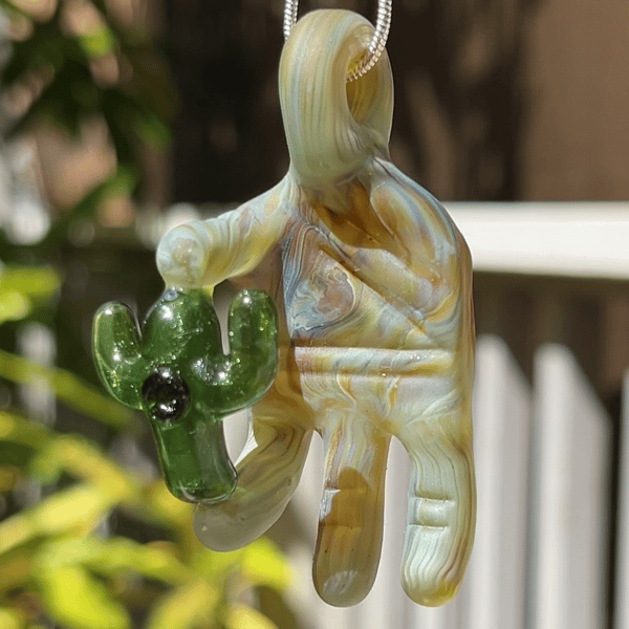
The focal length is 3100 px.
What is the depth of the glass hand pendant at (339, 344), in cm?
31.4
